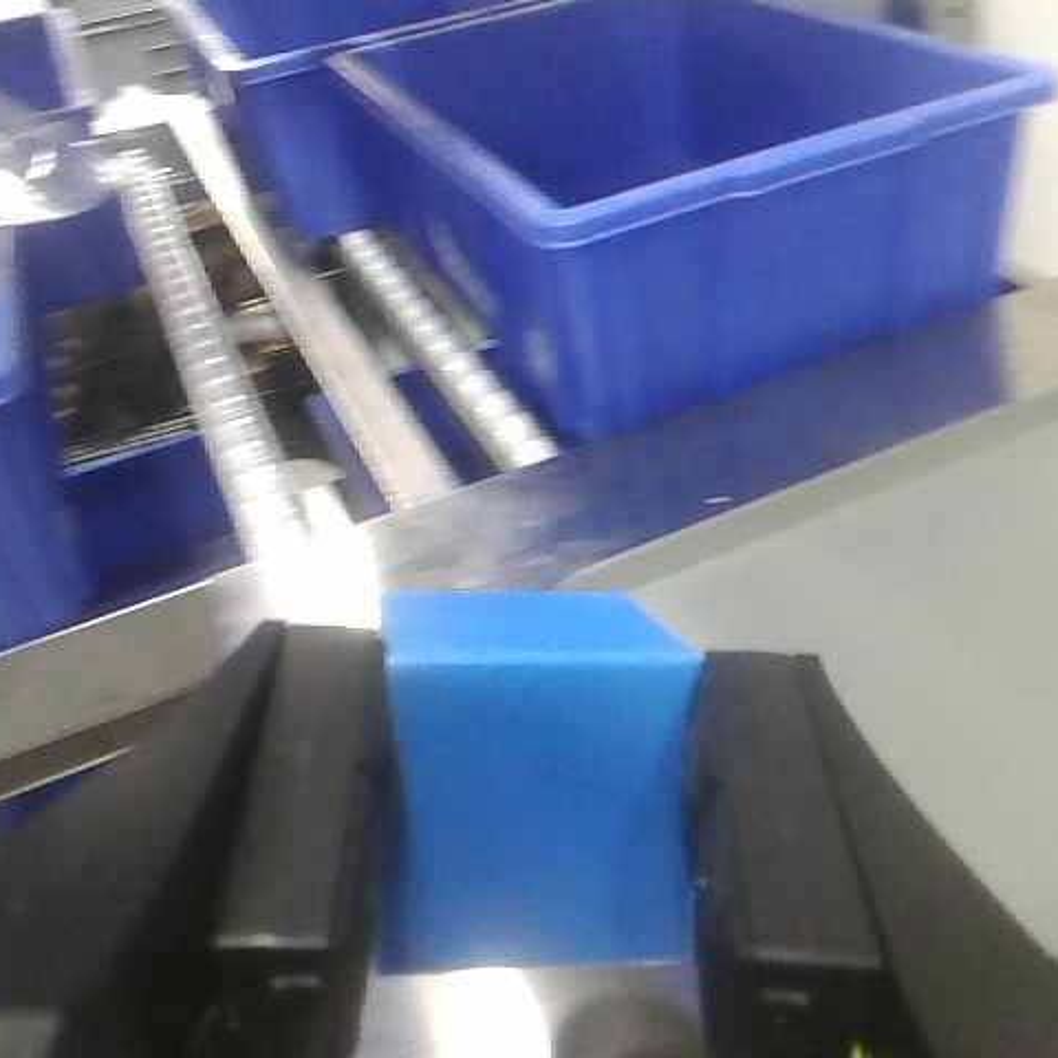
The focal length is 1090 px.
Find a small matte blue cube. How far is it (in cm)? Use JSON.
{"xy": [536, 699], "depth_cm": 11.4}
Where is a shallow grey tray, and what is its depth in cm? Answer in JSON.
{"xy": [1012, 585], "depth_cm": 46.1}
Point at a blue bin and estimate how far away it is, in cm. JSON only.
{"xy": [684, 199], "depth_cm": 59.3}
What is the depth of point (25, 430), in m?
0.540
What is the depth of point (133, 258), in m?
0.960
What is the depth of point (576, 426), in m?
0.677
